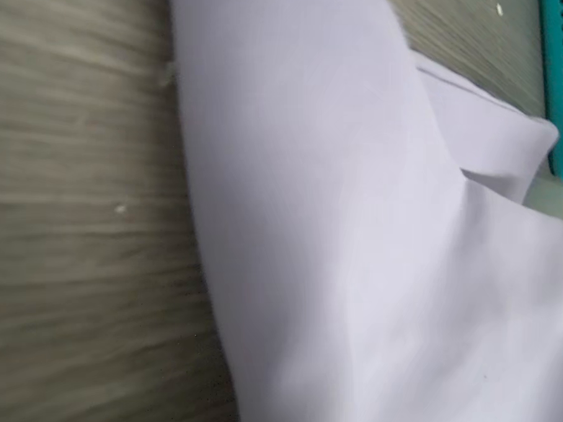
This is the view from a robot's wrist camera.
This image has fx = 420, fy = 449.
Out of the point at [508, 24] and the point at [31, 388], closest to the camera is the point at [31, 388].
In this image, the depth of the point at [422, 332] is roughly 11 centimeters.
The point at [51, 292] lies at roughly 7 centimeters from the camera.
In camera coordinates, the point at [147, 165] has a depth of 8 centimeters.
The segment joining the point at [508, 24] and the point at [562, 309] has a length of 20 centimeters.
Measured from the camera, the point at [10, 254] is 6 centimeters away.
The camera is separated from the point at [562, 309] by 16 centimeters.
